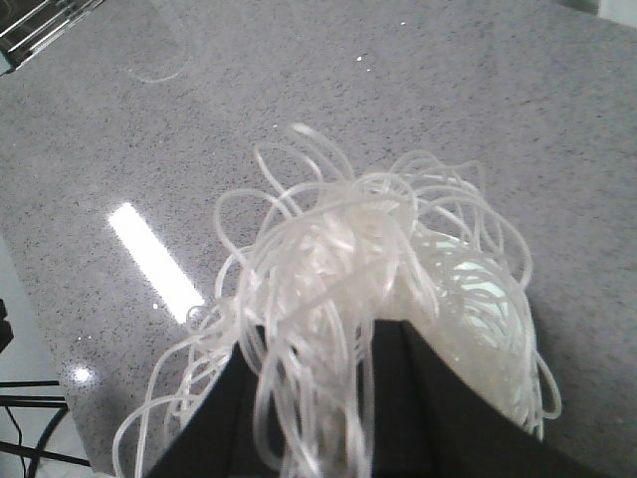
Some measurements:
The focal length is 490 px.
closer to camera: point (24, 177) or point (522, 31)?

point (522, 31)

Depth of point (485, 345) from the viewer?

179 millimetres

Which is farther from the spot the photo was taken from, point (490, 294) or point (536, 79)?

point (536, 79)

